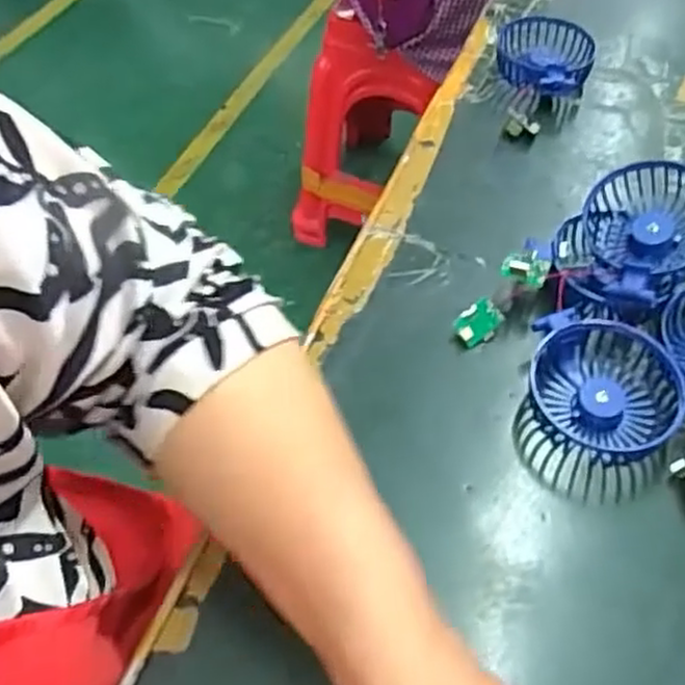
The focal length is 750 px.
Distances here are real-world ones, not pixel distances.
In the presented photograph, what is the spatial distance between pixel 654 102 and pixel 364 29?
58.8 centimetres

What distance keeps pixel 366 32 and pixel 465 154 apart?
0.62 meters

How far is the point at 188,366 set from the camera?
12.89 inches

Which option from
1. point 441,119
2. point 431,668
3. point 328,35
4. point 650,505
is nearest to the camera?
point 431,668

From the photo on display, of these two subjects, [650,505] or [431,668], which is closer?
[431,668]

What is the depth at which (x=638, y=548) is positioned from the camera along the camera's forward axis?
401mm

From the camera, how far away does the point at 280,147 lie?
1.60 m

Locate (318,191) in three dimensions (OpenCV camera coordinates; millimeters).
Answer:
(-36, -275, 1354)

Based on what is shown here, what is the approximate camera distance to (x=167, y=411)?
1.085ft

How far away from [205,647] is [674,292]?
1.096ft

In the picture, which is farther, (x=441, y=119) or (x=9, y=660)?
(x=441, y=119)

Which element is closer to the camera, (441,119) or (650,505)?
(650,505)

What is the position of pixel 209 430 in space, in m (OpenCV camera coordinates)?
(-0.052, 0.035, 0.323)

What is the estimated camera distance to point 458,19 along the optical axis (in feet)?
3.33

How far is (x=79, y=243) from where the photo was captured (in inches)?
11.46

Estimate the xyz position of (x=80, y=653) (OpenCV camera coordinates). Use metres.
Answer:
(-0.100, 0.121, 0.324)

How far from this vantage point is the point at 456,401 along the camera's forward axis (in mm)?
465

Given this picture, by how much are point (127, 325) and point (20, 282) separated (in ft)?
0.18

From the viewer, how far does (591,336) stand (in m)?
0.46

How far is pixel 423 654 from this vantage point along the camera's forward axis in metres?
0.26

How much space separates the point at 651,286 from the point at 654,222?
5.6cm

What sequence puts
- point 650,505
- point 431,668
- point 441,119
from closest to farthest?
point 431,668 < point 650,505 < point 441,119

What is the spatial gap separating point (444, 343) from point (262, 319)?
16.8 centimetres
